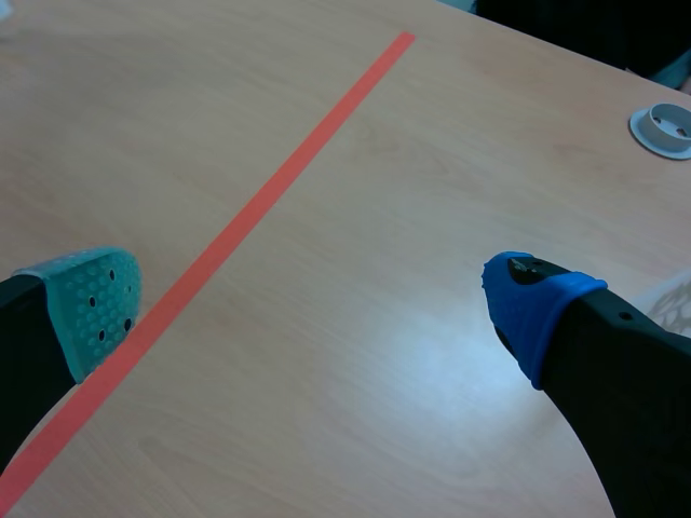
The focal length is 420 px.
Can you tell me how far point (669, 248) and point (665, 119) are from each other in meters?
0.187

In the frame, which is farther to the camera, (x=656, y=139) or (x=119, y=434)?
(x=656, y=139)

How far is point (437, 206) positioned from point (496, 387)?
0.565 feet

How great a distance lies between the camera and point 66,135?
0.412 m

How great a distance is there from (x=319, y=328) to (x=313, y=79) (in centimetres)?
30.3

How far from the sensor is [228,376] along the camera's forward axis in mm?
310

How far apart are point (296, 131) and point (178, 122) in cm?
12.2

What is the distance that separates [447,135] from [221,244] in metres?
0.262

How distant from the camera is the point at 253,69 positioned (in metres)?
0.486

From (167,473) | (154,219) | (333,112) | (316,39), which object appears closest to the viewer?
(167,473)

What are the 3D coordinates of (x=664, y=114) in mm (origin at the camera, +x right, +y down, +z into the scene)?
(364, -166, 485)

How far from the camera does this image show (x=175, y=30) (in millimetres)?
511

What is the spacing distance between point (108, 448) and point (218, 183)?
0.233 meters

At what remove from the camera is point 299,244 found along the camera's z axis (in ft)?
1.217

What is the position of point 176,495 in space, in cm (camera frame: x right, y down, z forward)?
(-11.3, 15.4, 26.8)

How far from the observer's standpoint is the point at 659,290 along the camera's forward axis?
37.4cm

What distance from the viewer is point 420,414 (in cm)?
30.6

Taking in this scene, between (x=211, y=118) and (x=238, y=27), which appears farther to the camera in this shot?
(x=238, y=27)

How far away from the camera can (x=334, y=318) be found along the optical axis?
33.9 cm

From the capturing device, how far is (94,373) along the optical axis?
0.989 feet

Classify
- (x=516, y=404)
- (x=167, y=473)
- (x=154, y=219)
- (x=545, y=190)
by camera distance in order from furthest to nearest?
(x=545, y=190) → (x=154, y=219) → (x=516, y=404) → (x=167, y=473)

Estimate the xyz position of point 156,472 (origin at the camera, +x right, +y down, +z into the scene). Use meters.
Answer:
(-0.129, 0.141, 0.274)

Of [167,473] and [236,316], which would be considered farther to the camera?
[236,316]
